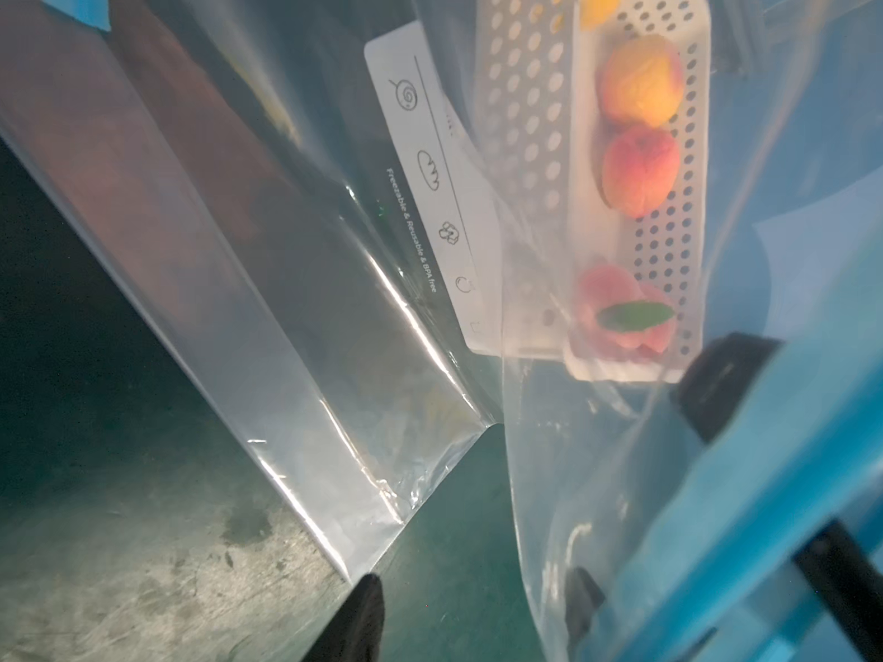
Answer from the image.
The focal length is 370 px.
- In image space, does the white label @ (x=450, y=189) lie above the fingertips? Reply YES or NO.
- YES
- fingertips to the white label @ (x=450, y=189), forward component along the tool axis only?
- Approximately 18.4 centimetres
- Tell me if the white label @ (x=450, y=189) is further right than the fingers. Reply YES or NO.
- NO
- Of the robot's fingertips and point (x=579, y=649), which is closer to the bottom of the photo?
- Point (x=579, y=649)
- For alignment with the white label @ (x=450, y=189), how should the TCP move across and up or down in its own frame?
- 1.5 centimetres to the left, then 7.3 centimetres up
